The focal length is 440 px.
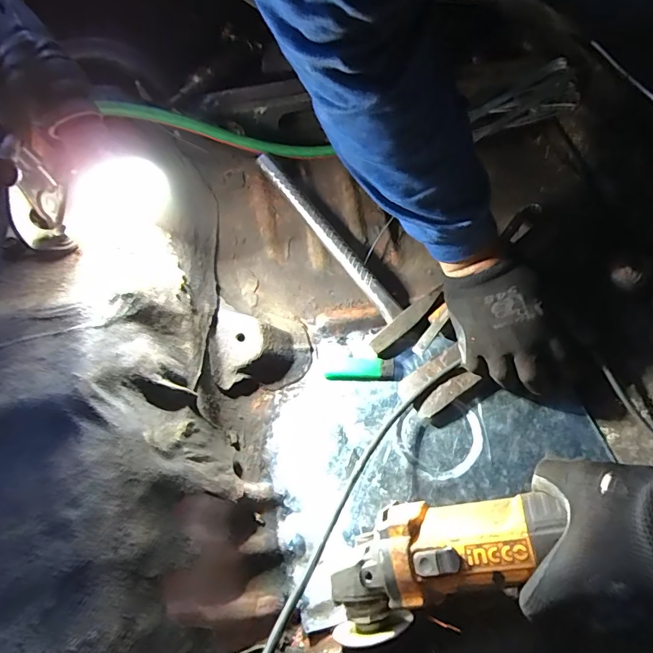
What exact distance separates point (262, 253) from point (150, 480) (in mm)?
313

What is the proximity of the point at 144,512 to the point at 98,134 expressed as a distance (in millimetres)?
281

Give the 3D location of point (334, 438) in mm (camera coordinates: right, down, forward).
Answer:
(11, 115, 471)

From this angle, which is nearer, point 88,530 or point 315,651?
point 88,530

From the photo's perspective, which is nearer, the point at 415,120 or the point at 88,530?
the point at 88,530

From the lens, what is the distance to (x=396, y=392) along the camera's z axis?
484 millimetres

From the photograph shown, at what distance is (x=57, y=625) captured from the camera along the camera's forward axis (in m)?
0.261

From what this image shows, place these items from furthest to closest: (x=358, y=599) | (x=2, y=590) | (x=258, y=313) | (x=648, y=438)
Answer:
(x=258, y=313) > (x=648, y=438) > (x=358, y=599) > (x=2, y=590)

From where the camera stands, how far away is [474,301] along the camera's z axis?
0.441 meters

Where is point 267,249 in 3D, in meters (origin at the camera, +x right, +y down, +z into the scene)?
(-0.069, -0.097, 0.548)

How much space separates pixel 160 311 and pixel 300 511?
0.735 ft

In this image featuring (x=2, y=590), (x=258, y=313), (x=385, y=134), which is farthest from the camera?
(x=258, y=313)

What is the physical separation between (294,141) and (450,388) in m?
0.387

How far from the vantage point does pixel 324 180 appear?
1.846 feet

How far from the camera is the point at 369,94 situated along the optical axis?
0.293 m

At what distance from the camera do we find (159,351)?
387mm

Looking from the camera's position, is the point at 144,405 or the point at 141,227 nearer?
the point at 144,405

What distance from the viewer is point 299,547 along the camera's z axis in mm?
411

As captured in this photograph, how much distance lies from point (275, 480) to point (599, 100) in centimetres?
59.7

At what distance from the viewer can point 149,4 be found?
61.2 centimetres

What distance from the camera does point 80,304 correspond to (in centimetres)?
34.7

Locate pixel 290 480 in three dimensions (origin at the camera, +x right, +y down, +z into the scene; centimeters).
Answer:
(-3.2, 14.9, 44.7)

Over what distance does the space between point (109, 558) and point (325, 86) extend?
329mm
